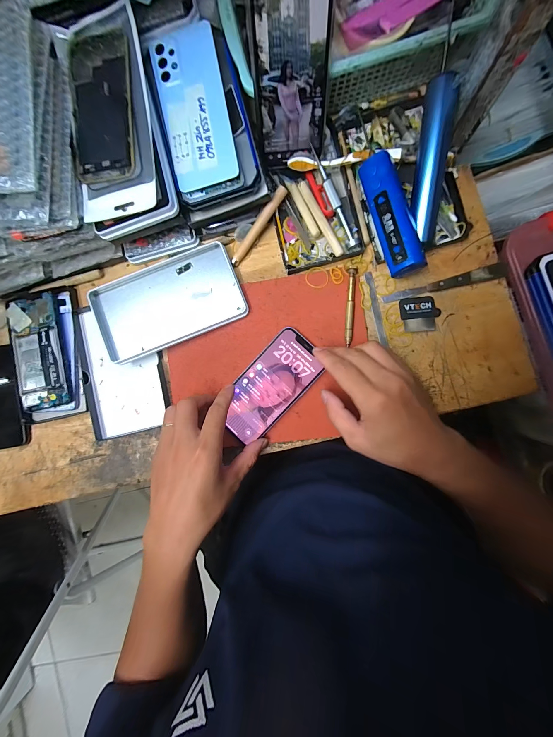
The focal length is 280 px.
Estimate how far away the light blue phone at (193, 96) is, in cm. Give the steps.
Edge pixels: (177, 27), (211, 186)
True size across the line of sight ≈ 17.5 cm
Size in the image = √((211 − 177)² + (186 − 27)²) = 163 px
Distance = focal length × true size / size in the image = 280 × 17.5 / 163 = 30.1 cm
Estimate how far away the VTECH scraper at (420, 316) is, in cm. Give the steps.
Edge pixels: (399, 313), (441, 313)
True size across the line of sight ≈ 5.0 cm
Size in the image = 441 − 399 = 42 px
Distance = focal length × true size / size in the image = 280 × 5.0 / 42 = 33.3 cm
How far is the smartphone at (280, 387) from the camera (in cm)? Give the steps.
Edge pixels: (311, 343), (229, 431)
True size across the line of sight ≈ 14.7 cm
Size in the image = √((311 − 229)² + (431 − 343)²) = 120 px
Distance = focal length × true size / size in the image = 280 × 14.7 / 120 = 34.3 cm
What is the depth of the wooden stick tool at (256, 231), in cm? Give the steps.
Edge pixels: (285, 187), (232, 265)
True size across the line of sight ≈ 11.6 cm
Size in the image = √((285 − 232)² + (265 − 187)²) = 94 px
Distance = focal length × true size / size in the image = 280 × 11.6 / 94 = 34.6 cm
